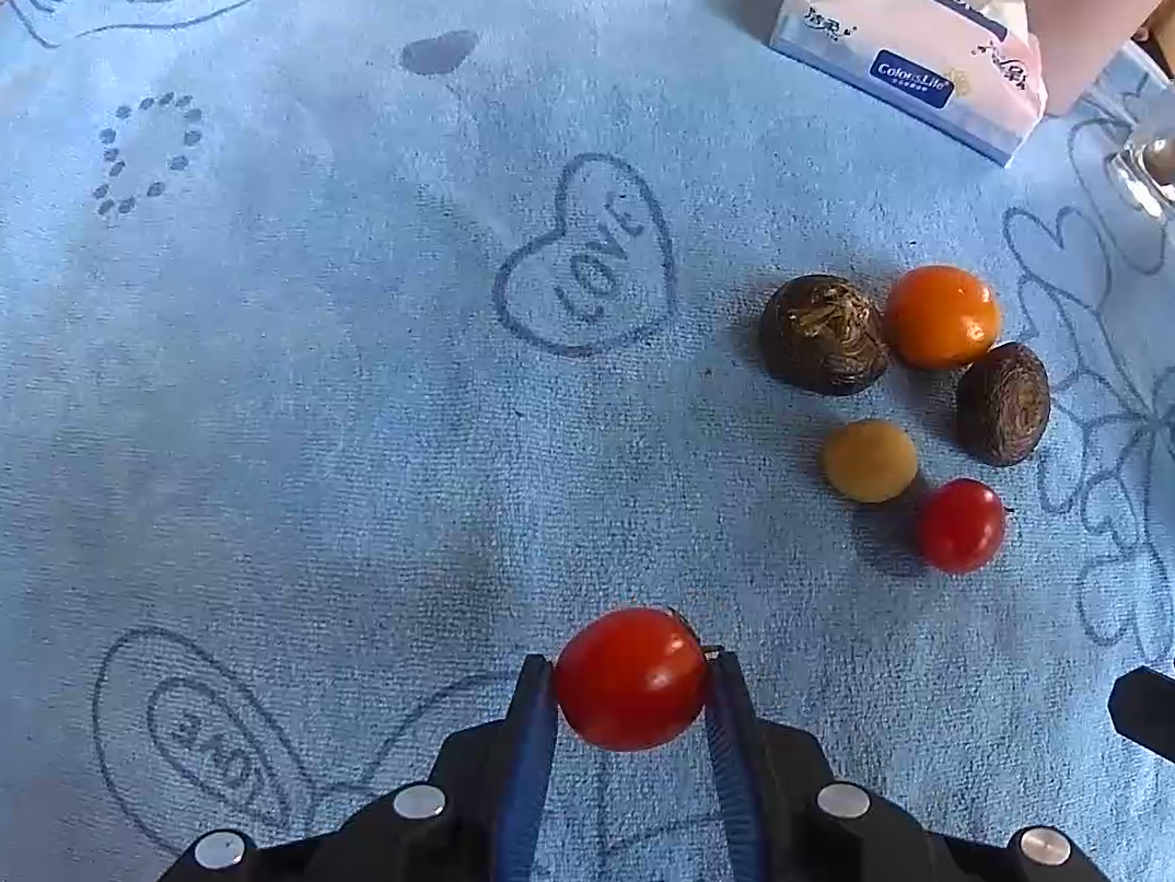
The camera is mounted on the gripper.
Q: how wide the red tomato at column 630, row 676 is?
A: Approximately 1.1in.
